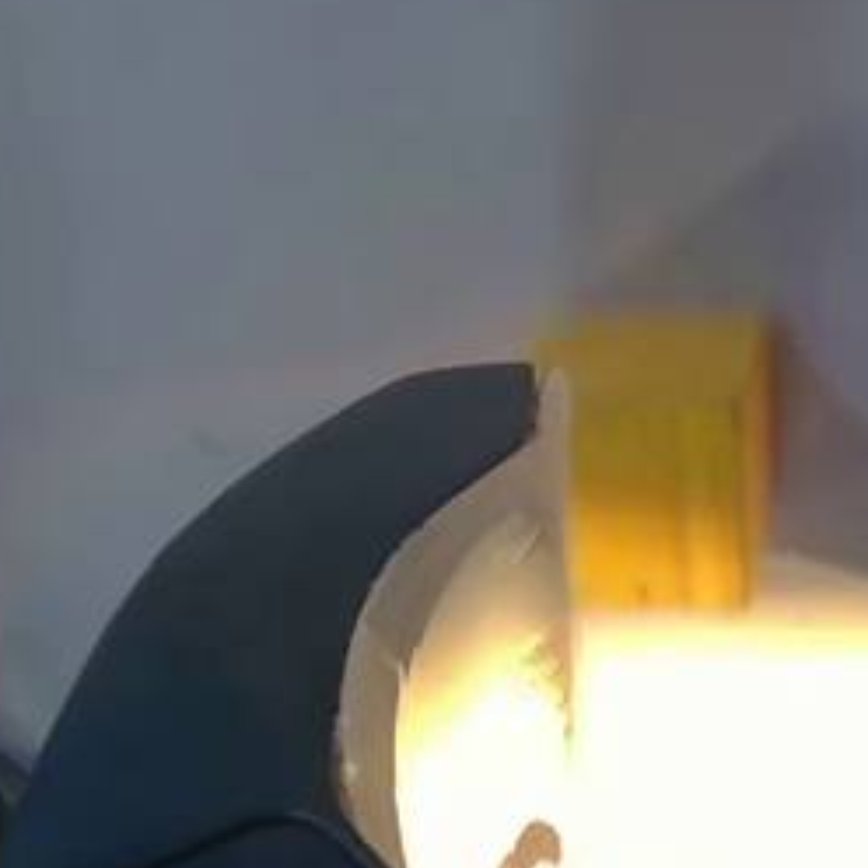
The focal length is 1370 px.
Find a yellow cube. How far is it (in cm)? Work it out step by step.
Position in the image: (659, 453)
Opposite edges: (659, 313), (659, 610)
Size in pixels = 610 - 313 = 297 px
Actual size ≈ 5.5 cm
Distance = focal length * actual size / size in pixels = 1370 * 5.5 / 297 = 25.4 cm
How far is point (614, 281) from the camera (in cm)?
25.9
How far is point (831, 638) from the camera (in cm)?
28.6
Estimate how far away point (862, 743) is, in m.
0.30
